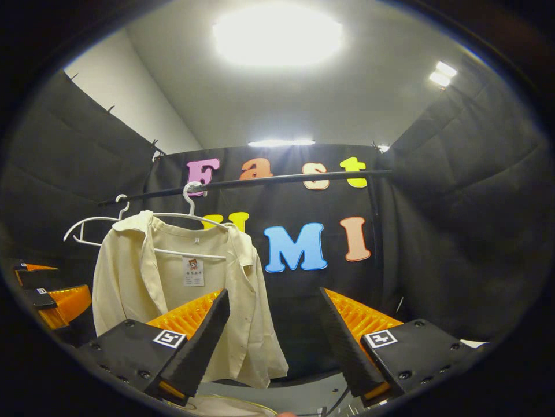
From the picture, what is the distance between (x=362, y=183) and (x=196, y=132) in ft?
9.089

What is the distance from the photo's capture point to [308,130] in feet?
9.016

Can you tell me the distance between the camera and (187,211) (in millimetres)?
1049

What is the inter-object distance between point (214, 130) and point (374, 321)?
3.191 metres

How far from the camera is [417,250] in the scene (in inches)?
29.88

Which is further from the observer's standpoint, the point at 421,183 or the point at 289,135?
the point at 289,135

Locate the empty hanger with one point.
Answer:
(95, 219)

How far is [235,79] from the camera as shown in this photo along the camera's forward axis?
173.9 centimetres

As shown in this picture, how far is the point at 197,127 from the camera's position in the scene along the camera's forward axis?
99.77 inches

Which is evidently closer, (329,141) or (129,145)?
(129,145)

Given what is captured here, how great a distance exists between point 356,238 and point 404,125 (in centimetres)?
282.2

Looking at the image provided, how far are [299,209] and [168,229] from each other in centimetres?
79.4

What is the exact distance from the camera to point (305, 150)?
127.1 centimetres

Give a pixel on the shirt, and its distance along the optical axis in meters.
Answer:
(175, 295), 0.325 meters

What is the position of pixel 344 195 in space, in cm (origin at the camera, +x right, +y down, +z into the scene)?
(41.5, -9.3, 108.9)

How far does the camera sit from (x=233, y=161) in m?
1.234

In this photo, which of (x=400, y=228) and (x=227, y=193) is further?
(x=227, y=193)

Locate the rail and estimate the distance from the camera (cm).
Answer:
(250, 182), 38.5 cm

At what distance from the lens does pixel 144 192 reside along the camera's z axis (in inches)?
41.53

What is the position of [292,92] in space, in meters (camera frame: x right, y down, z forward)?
(0.212, -1.773, 2.018)
